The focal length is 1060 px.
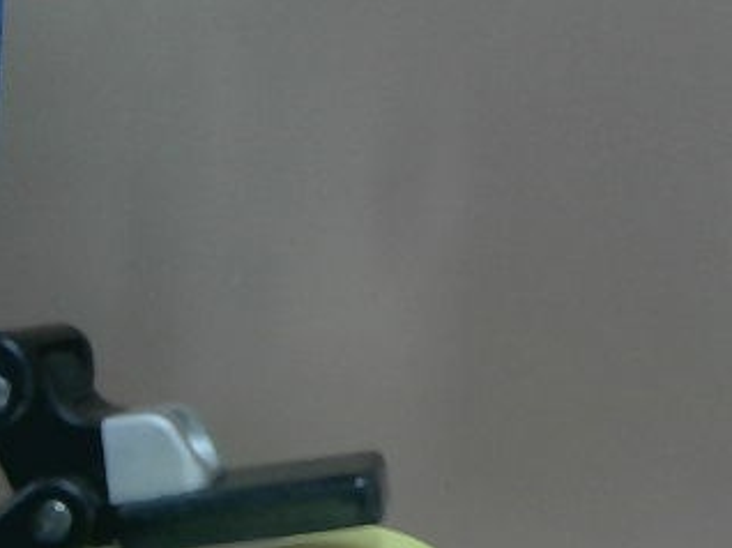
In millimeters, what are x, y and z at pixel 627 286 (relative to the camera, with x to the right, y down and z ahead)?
(95, 5, 380)

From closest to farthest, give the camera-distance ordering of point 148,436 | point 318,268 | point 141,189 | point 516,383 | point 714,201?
point 148,436 < point 714,201 < point 516,383 < point 318,268 < point 141,189

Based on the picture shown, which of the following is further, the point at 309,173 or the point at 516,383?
the point at 309,173

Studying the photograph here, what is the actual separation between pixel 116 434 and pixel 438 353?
0.735ft

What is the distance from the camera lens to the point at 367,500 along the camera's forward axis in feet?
0.642

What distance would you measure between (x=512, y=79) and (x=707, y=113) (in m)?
0.073

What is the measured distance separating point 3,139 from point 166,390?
13.9 centimetres

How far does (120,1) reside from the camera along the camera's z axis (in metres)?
0.461

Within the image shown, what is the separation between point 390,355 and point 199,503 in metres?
0.225

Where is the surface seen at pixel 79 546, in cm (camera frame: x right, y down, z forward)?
(-5.0, 4.8, 19.4)

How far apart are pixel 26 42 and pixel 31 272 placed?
103 mm

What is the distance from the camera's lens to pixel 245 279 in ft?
1.449

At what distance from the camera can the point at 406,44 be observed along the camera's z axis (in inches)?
16.14

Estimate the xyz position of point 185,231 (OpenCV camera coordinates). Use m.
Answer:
(-0.075, -0.018, 0.452)

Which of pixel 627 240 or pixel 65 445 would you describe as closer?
pixel 65 445

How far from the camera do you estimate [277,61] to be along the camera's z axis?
17.01 inches

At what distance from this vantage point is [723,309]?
36.7 centimetres

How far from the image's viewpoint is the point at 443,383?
409mm

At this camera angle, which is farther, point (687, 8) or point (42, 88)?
point (42, 88)

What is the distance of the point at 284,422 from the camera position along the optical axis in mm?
437

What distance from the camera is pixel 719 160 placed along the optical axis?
0.366 meters

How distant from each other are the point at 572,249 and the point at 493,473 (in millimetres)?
89

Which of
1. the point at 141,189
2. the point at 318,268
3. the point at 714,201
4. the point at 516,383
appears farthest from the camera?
the point at 141,189
